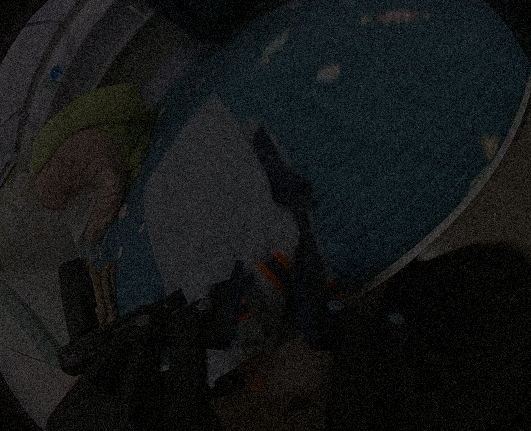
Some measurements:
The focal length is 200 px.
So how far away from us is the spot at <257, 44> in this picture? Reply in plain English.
Approximately 43 centimetres.
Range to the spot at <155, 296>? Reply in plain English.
Approximately 31 centimetres.
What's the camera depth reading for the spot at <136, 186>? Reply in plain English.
Roughly 58 centimetres from the viewpoint.
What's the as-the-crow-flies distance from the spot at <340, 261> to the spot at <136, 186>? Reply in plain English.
65 centimetres
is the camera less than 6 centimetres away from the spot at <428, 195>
No.
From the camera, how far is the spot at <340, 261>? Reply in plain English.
Approximately 17 centimetres.
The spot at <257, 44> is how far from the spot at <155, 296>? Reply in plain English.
roughly 68 centimetres
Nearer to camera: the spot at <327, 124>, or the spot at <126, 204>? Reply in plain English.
The spot at <327, 124> is nearer the lens.
